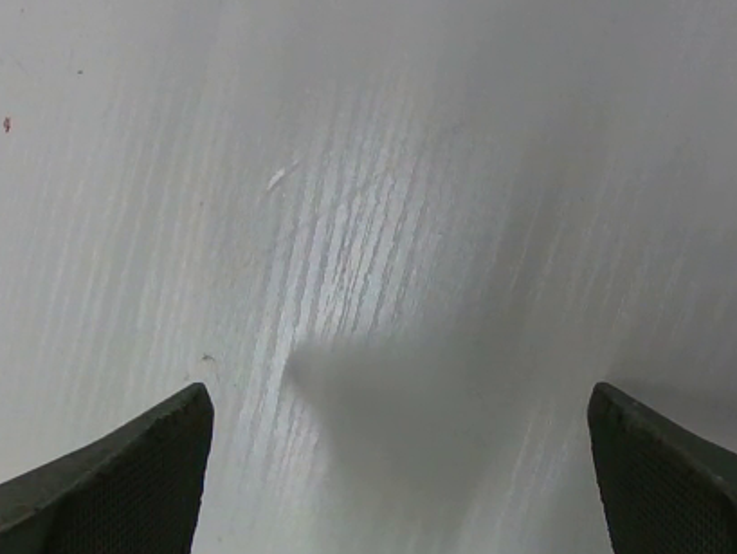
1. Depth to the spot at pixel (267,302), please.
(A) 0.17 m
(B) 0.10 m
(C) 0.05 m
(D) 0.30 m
A
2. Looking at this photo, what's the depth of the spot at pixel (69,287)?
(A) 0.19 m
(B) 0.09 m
A
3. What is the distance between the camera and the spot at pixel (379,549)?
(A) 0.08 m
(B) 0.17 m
B
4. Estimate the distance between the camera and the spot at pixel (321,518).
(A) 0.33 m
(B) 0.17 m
B
